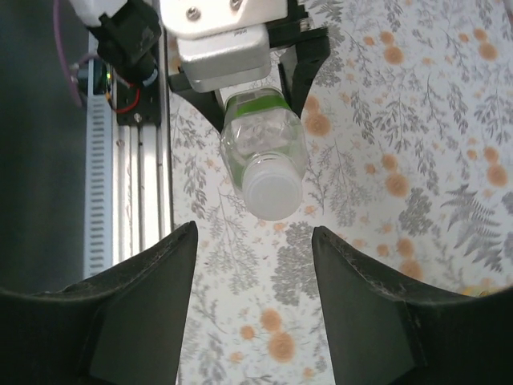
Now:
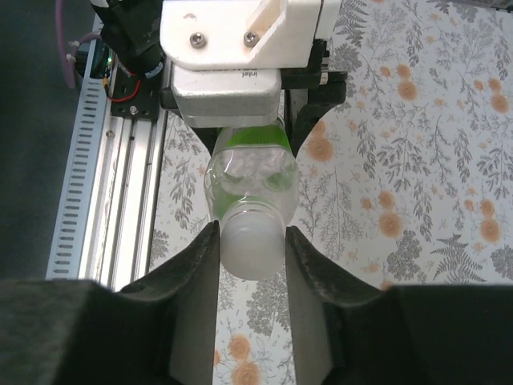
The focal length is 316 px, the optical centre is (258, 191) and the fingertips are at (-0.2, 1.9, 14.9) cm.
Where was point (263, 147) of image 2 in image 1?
[266, 110]
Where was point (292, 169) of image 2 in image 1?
[296, 123]
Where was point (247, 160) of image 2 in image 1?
[254, 123]
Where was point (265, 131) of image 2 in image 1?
[266, 99]
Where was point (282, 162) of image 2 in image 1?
[286, 119]
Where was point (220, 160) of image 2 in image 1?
[230, 130]
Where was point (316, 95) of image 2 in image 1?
[304, 52]
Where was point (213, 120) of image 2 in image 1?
[217, 81]
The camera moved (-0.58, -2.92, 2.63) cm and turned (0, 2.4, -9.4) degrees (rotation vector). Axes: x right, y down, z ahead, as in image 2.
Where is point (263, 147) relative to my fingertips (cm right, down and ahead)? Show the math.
Same point in image 1: (266, 110)
Lens distortion: small
Corrected for the turn = (266, 110) rotated by (0, -2.4, 9.4) degrees = (266, 111)
Shift in y = 111 - 147 = -36 px
Pixels from centre = 111 - 191 = -80 px
Depth = (focal length * move down - pixels from centre * move ahead) / shift = (316 * (-2.92) - (-80) * 2.63) / (-36) = (-922.72 - (-210.4)) / (-36) = -712.32 / (-36) = 19.8 cm
Right of the camera = (x - centre x) * depth / focal length = (263 - 258) * 19.8 / 316 = 0.3 cm
Down from the camera = (y - centre y) * depth / focal length = (147 - 191) * 19.8 / 316 = -2.8 cm
From the fingertips = (right, down, depth) - fingertips = (0.3, -2.8, 19.8) - (-0.2, 1.9, 14.9) = (0.5, -4.7, 4.9) cm
Would the fingertips close on that exact spot? no
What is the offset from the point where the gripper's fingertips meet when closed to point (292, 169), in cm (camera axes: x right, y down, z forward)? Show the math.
Same point in image 1: (296, 123)
Lens distortion: small
Corrected for the turn = (296, 123) rotated by (0, -2.4, 9.4) degrees = (293, 129)
Shift in y = 129 - 169 = -40 px
Pixels from centre = 129 - 191 = -62 px
Depth = (focal length * move down - pixels from centre * move ahead) / shift = (316 * (-2.92) - (-62) * 2.63) / (-40) = (-922.72 - (-163.06)) / (-40) = -759.66 / (-40) = 19.0 cm
Right of the camera = (x - centre x) * depth / focal length = (292 - 258) * 19.0 / 316 = 2.0 cm
Down from the camera = (y - centre y) * depth / focal length = (169 - 191) * 19.0 / 316 = -1.3 cm
From the fingertips = (right, down, depth) - fingertips = (2.0, -1.3, 19.0) - (-0.2, 1.9, 14.9) = (2.2, -3.2, 4.1) cm
Would the fingertips close on that exact spot? no
